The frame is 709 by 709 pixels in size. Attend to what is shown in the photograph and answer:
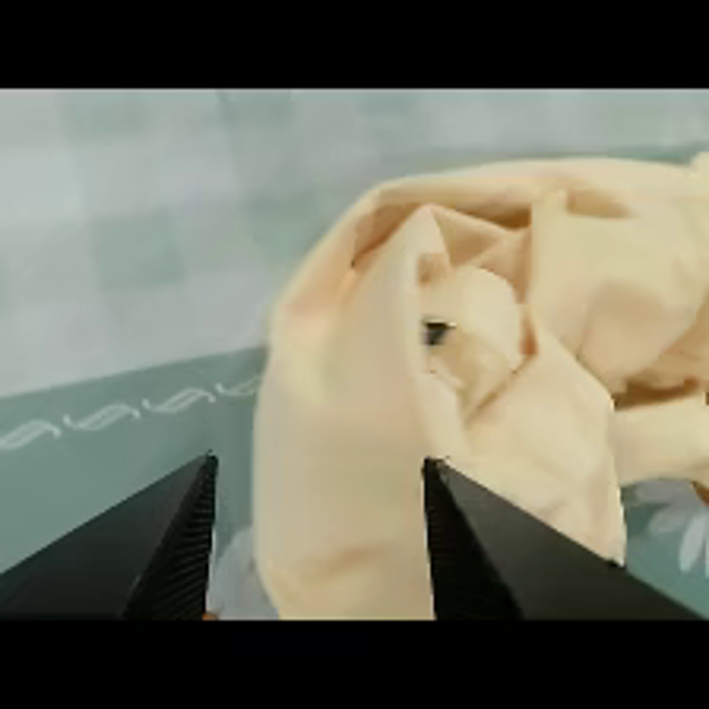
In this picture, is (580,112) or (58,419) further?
(580,112)

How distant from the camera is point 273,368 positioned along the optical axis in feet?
1.156

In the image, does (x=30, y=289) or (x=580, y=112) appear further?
(x=580, y=112)

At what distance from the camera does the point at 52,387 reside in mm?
334

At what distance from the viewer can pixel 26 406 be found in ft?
1.079

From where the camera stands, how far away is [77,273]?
0.347m

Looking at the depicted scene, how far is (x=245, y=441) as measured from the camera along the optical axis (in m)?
0.356

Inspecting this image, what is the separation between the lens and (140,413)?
1.128 feet

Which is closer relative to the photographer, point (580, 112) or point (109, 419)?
point (109, 419)

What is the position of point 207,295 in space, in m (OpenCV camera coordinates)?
(-0.059, -0.034, 0.364)

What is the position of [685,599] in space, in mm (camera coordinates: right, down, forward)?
(195, 128, 418)

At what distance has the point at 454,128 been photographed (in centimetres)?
43.0

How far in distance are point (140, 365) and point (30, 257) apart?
0.069m

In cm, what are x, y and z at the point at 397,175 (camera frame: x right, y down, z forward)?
(3.6, -10.3, 41.1)

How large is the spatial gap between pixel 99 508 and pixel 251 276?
0.129 metres

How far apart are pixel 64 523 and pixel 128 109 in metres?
0.200

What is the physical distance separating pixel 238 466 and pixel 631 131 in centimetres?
32.1

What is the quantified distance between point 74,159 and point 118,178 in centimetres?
2.2

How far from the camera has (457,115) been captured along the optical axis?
433 millimetres

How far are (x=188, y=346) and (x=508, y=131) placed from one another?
228 mm

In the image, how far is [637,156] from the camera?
46.7 centimetres
